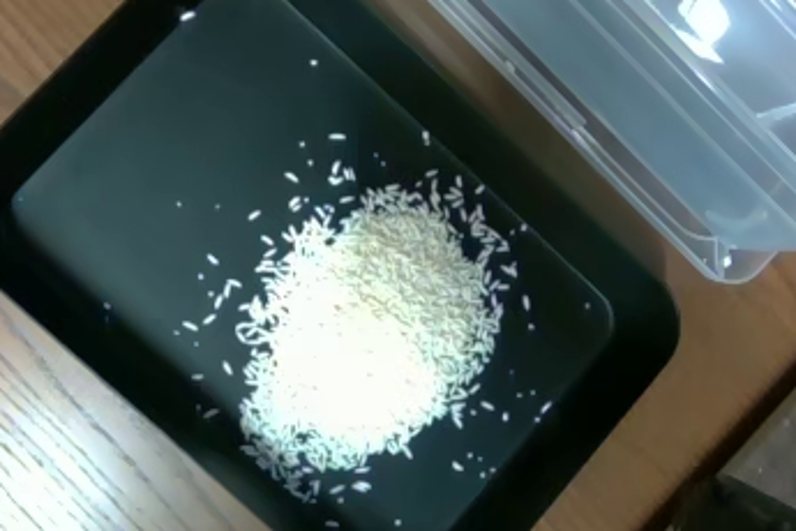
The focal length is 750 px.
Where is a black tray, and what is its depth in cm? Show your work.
Position in the image: (241, 65)
Opposite edges: (78, 52), (564, 484)
Size in the image = sqrt((564 - 78)^2 + (484 - 52)^2) = 650 px
Physical size: about 28.8 cm
Distance from the camera = focal length * physical size / size in the image = 750 * 28.8 / 650 = 33.2 cm
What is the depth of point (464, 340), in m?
0.352
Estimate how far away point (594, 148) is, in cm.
36.2
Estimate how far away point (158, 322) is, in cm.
33.9
